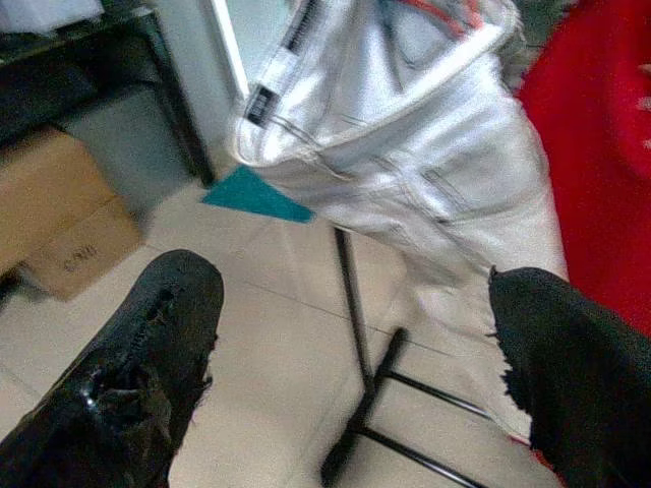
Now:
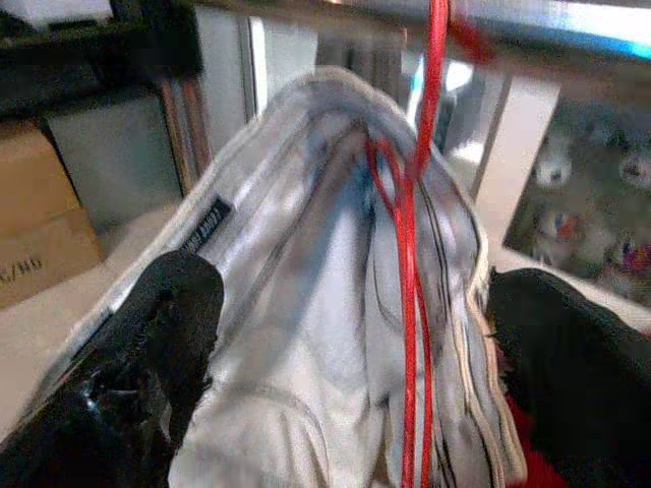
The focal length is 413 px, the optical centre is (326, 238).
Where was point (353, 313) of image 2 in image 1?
[393, 87]
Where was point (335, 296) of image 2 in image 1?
[379, 79]
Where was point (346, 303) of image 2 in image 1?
[387, 82]
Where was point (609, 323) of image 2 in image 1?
on the gripper
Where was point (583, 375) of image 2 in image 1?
on the gripper
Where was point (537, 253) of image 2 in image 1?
hidden
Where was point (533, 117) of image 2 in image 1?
out of view
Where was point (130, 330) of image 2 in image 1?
on the gripper
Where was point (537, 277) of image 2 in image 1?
on the gripper
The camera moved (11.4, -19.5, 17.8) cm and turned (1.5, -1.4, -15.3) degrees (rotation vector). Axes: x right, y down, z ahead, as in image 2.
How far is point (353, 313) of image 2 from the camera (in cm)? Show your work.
Same point in image 1: (393, 87)
Lens distortion: small
With the camera's turn undone = (393, 87) rotated by (-1.5, 1.4, 15.3) degrees = (439, 122)
Shift in y = 122 − 313 = -191 px
Pixels from centre = 122 − 238 = -116 px
Depth = (focal length × move down − pixels from centre × move ahead) ÷ shift = (413 × (-19.5) − (-116) × 17.8) ÷ (-191) = (-8053.5 − (-2064.8)) ÷ (-191) = -5988.7 ÷ (-191) = 31.4 cm
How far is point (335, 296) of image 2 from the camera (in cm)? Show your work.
Same point in image 1: (379, 79)
Lens distortion: small
With the camera's turn undone = (379, 79) rotated by (-1.5, 1.4, 15.3) degrees = (427, 111)
Shift in y = 111 − 296 = -185 px
Pixels from centre = 111 − 238 = -127 px
Depth = (focal length × move down − pixels from centre × move ahead) ÷ shift = (413 × (-19.5) − (-127) × 17.8) ÷ (-185) = (-8053.5 − (-2260.6)) ÷ (-185) = -5792.9 ÷ (-185) = 31.3 cm
